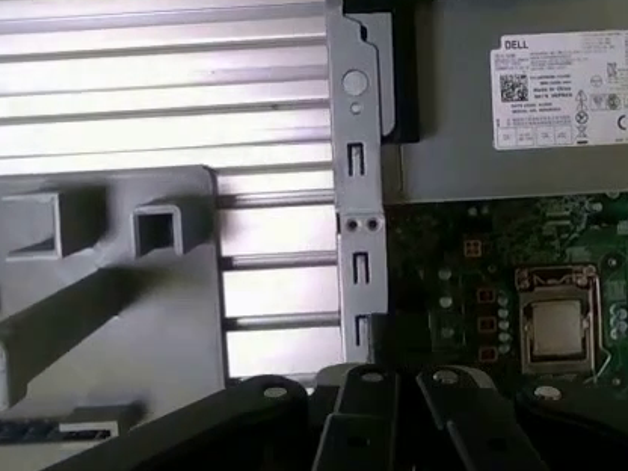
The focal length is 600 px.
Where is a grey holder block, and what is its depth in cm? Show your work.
Position in the image: (73, 213)
Edge pixels: (55, 190), (58, 258)
Apparent span = sqrt((58 - 55)^2 + (258 - 190)^2) = 68 px
Actual span: about 3.8 cm
Distance = focal length * actual span / apparent span = 600 * 3.8 / 68 = 33.5 cm
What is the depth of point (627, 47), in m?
0.223
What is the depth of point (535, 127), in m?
0.223
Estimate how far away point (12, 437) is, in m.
0.362
